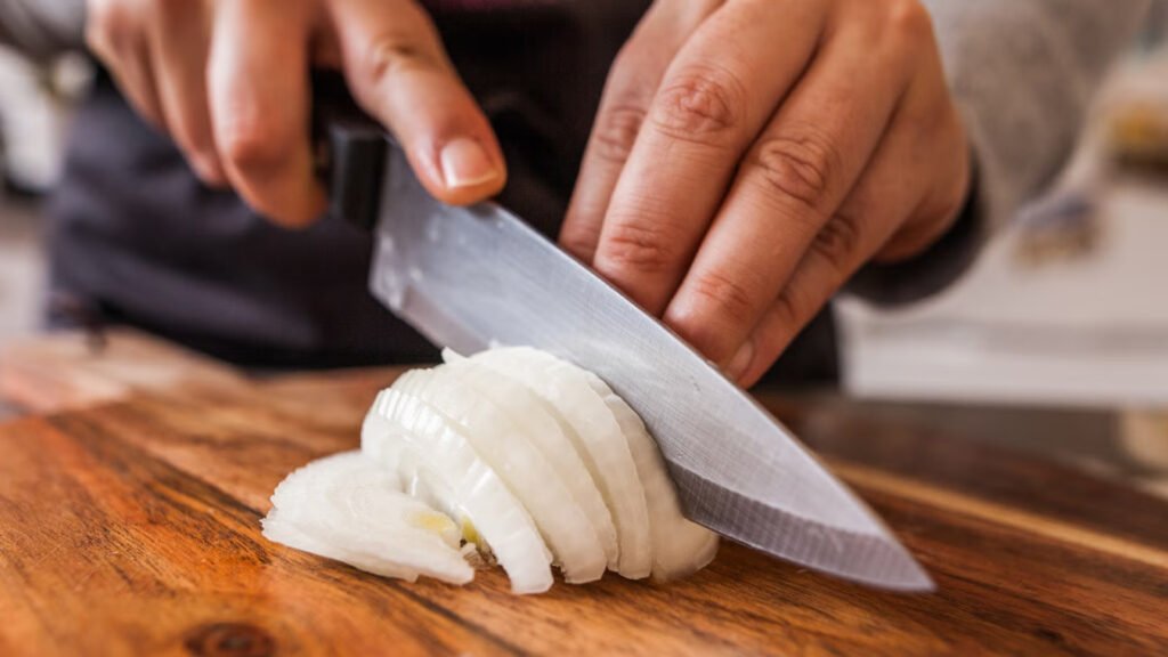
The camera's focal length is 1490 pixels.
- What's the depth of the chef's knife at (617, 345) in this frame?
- 0.349 m.
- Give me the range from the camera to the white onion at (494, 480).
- 0.323 m.
